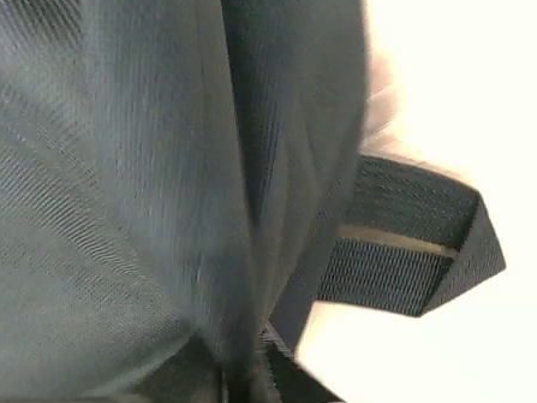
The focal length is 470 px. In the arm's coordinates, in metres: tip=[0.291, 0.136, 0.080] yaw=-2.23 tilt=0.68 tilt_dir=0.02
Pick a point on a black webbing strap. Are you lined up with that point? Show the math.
Black webbing strap: at (410, 250)
Spot straight below the gripper: (307, 254)
Gap right in the picture ≈ 0.045 m
Gap up in the picture ≈ 0.016 m
Picture right, in the arm's axes = (cos(yaw), sin(yaw)) = (cos(-2.23), sin(-2.23)) = (-0.612, -0.790)
Picture up, in the arm's axes = (-sin(yaw), cos(yaw)) = (0.790, -0.612)
Move = gap right × picture right + gap up × picture up = 0.045 × (-0.612, -0.790) + 0.016 × (0.790, -0.612) = (-0.015, -0.045) m
New position = tip + move = (0.291, 0.136) + (-0.015, -0.045) = (0.276, 0.091) m
Length of the move = √((-0.015)² + (-0.045)²) = 0.047 m
Lined up (within 0.02 m)? 0.047 ≥ 0.02, so no
